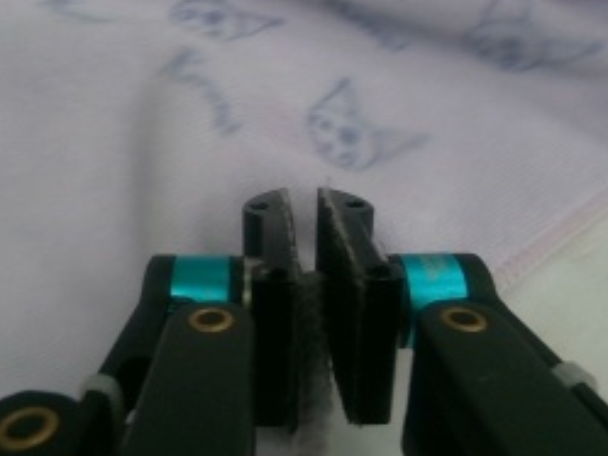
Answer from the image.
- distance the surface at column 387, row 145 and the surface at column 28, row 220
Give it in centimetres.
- 9.3 cm.
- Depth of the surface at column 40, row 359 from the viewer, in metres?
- 0.105 m.
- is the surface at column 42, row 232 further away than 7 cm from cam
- Yes.
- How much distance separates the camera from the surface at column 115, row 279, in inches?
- 4.6 in.
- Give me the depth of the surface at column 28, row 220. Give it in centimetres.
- 12.2 cm.
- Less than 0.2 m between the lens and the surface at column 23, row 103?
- Yes.
